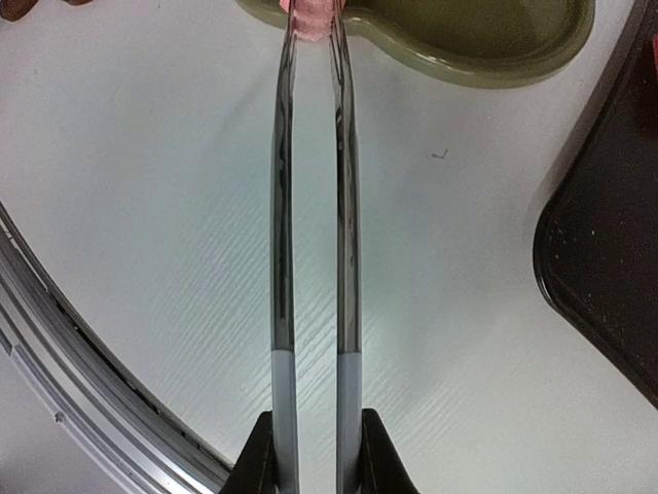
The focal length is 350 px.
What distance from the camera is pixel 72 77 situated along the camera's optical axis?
218 mm

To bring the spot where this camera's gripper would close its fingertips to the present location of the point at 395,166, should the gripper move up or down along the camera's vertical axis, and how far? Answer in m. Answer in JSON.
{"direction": "up", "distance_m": 0.096}

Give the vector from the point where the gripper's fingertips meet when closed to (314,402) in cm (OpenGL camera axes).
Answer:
(-0.4, -4.5, -11.3)

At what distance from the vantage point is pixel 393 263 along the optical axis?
0.620 ft

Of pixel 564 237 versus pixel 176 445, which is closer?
pixel 564 237

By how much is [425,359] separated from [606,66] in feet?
0.713

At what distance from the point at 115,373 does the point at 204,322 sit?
0.105 meters

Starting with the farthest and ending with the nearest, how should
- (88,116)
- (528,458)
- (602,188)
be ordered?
1. (88,116)
2. (528,458)
3. (602,188)

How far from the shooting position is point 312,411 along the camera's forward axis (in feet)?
0.680

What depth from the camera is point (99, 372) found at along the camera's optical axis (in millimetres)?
236

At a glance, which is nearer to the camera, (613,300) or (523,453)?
(613,300)

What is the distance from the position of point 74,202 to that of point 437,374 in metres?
0.284

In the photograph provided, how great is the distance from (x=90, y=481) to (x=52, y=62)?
0.402m

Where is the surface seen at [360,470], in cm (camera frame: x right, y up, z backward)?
(0.8, -4.8, -6.6)

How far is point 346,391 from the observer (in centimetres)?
7.4

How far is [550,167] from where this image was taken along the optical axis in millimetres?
167

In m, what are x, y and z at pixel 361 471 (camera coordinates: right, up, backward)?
(0.009, -0.048, -0.065)

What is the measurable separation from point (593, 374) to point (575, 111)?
0.164 metres

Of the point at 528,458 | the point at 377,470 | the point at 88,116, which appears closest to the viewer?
the point at 377,470

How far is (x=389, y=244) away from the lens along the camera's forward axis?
7.41 inches

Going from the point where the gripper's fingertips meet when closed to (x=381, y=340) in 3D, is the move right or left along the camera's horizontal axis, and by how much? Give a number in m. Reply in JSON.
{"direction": "right", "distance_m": 0.035}

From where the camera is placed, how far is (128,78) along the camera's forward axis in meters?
0.208

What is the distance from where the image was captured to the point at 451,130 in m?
0.176

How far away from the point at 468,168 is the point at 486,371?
11.7 centimetres

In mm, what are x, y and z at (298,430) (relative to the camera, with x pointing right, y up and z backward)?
(-15, -120, -210)

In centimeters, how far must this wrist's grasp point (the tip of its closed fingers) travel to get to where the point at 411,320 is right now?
11.0

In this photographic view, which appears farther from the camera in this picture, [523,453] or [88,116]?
[88,116]
